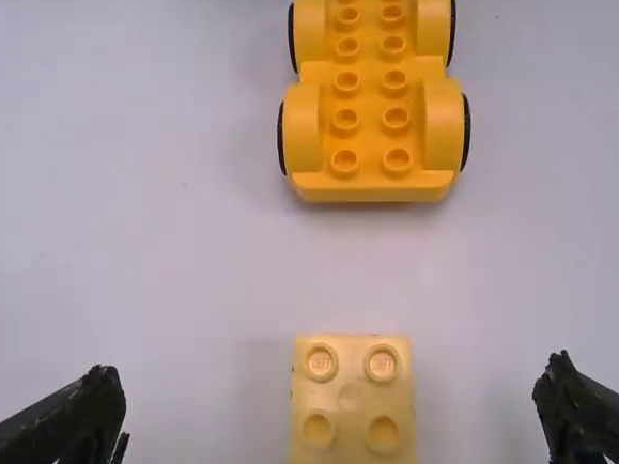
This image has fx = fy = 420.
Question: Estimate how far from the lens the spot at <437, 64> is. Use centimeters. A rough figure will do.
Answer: 15 cm.

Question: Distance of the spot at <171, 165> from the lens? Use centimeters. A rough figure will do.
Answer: 17 cm.

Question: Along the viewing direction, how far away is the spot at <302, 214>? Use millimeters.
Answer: 151 mm.

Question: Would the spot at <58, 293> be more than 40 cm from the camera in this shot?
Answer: No.

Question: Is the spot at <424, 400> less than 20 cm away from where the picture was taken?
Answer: Yes.

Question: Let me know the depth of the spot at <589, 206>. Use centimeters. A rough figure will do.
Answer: 14 cm.

